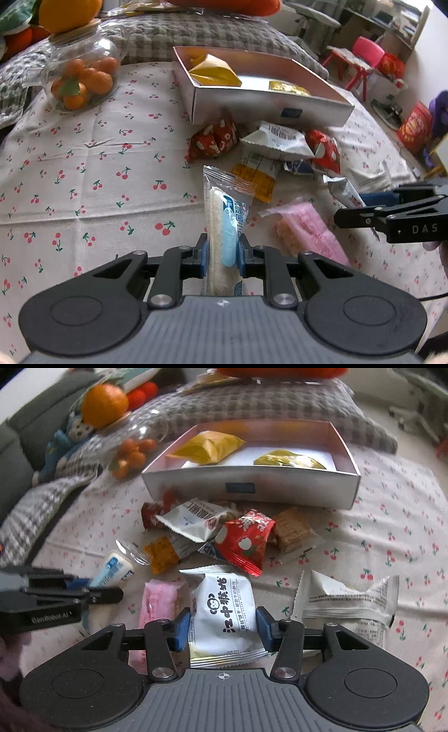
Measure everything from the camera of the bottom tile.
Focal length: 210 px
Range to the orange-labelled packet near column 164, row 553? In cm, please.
22.2 cm.
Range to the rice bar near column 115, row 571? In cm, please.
19.7 cm.
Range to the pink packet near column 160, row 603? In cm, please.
17.2 cm.
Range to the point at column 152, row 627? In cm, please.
8.7 cm.
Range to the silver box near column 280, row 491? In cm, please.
20.4 cm.
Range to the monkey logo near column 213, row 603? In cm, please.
12.2 cm.
